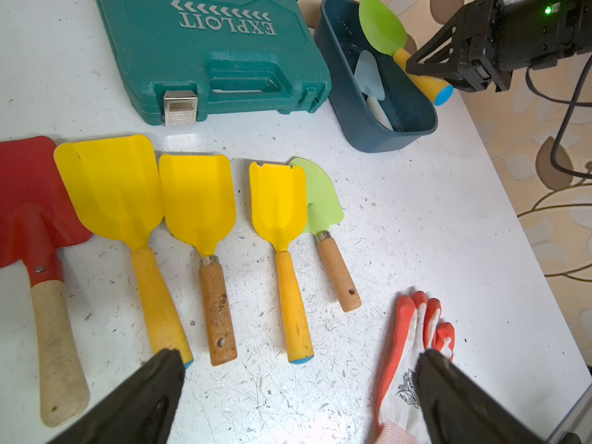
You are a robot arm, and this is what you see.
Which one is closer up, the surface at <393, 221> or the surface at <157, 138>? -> The surface at <157, 138>.
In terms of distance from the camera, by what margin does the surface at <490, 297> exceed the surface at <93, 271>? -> 206 millimeters.
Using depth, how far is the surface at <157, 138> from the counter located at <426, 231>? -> 401 millimeters.
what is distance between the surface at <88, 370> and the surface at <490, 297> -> 539 millimeters.
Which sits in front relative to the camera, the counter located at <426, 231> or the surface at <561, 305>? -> The counter located at <426, 231>.
